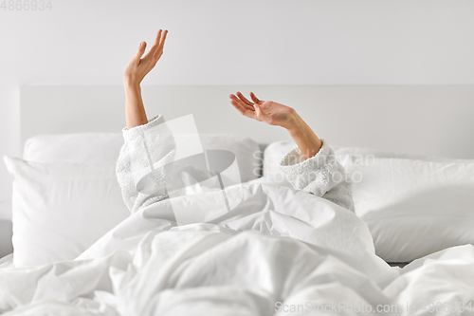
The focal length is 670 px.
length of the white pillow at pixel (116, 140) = 0.7 metres
